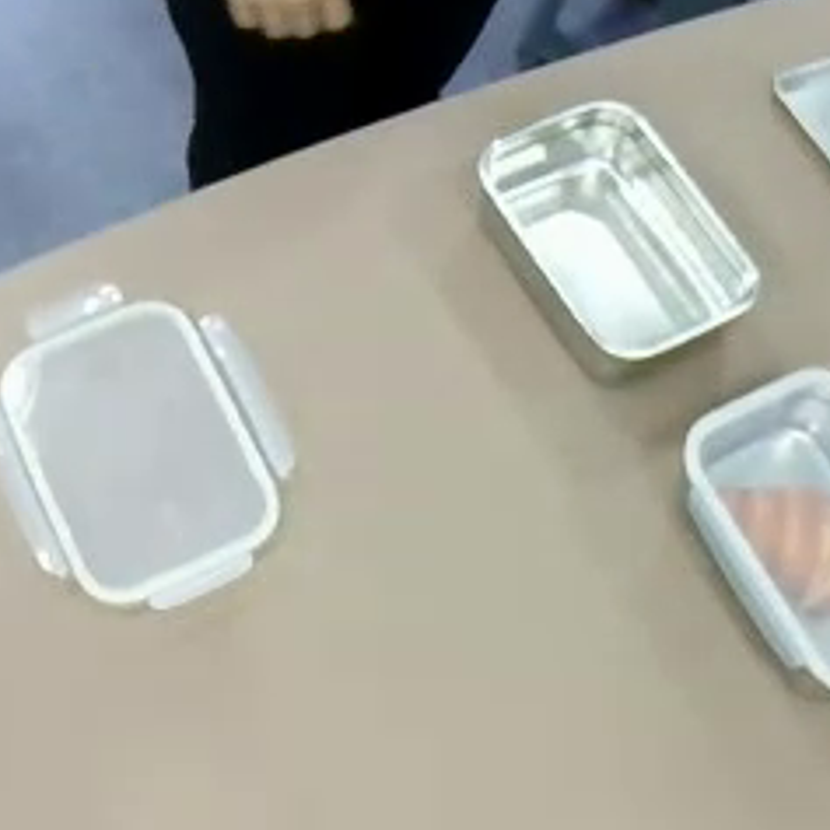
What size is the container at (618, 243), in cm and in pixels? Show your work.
True size: about 18.1 cm
Opposite edges: (540, 124), (686, 342)
Size in pixels = sqrt((686 - 540)^2 + (342 - 124)^2) = 262 px
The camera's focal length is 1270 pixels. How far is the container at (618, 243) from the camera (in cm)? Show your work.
Distance = focal length * true size / size in pixels = 1270 * 18.1 / 262 = 87.7 cm
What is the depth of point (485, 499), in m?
0.776
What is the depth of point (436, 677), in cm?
73.5
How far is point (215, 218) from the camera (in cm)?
81.9
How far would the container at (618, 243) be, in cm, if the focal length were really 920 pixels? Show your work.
Distance = focal length * true size / size in pixels = 920 * 18.1 / 262 = 63.6 cm
